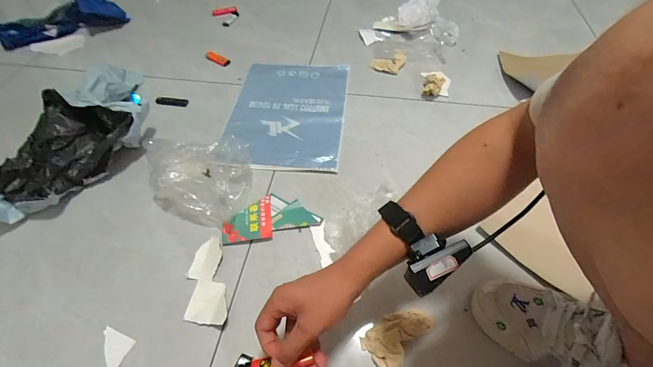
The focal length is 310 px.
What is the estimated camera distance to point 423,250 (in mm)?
312

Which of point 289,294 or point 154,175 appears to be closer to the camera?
point 289,294

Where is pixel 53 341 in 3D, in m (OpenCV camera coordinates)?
(-0.400, 0.231, 0.448)

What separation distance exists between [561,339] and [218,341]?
0.46 m

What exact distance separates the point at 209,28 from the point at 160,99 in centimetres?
37.1

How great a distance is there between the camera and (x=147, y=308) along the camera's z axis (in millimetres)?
479

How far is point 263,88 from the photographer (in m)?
0.78

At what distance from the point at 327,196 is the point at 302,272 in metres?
0.15

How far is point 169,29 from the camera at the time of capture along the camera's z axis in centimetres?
98.3

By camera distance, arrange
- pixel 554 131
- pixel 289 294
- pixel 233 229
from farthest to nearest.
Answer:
pixel 233 229, pixel 289 294, pixel 554 131

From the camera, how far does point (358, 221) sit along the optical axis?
1.546 ft

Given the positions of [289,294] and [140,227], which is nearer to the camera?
[289,294]

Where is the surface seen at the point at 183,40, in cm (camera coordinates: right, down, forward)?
(-46.8, -46.9, 100.4)

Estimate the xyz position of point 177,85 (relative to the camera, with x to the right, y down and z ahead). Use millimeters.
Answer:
(-393, -258, 805)

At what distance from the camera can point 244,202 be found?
1.958 feet

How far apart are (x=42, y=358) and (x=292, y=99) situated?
0.64 m

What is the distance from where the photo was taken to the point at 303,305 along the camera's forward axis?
1.030 ft

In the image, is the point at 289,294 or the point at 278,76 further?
the point at 278,76

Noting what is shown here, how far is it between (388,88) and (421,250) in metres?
0.56

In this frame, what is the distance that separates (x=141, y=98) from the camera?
0.78 m

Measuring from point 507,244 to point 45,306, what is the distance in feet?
2.47

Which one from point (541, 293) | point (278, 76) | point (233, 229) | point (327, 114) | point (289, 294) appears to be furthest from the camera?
point (278, 76)

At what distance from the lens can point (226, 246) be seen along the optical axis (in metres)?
0.53
